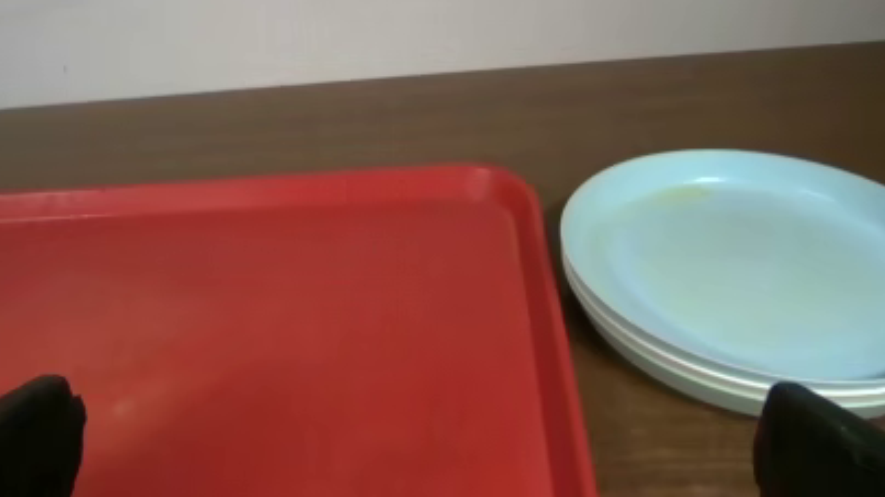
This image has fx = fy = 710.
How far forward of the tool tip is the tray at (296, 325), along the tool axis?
around 8.6in
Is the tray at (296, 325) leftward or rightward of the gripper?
left
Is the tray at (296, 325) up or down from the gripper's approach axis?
down
